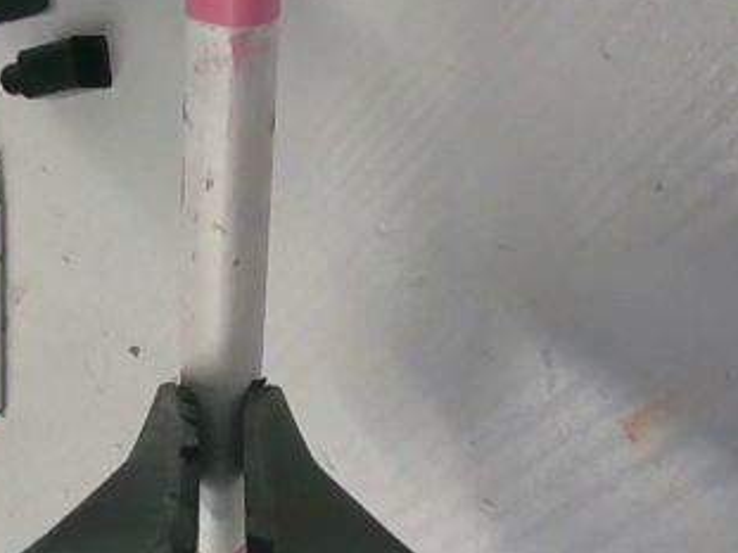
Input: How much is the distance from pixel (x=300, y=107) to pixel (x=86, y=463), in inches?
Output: It's about 5.1 inches.
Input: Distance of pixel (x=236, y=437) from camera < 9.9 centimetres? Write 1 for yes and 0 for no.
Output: 0
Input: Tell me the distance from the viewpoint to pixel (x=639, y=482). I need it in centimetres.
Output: The depth is 16.7 centimetres.
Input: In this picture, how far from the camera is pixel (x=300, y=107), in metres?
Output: 0.195 metres or so.
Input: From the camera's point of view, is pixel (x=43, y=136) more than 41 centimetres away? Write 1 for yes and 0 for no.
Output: 0
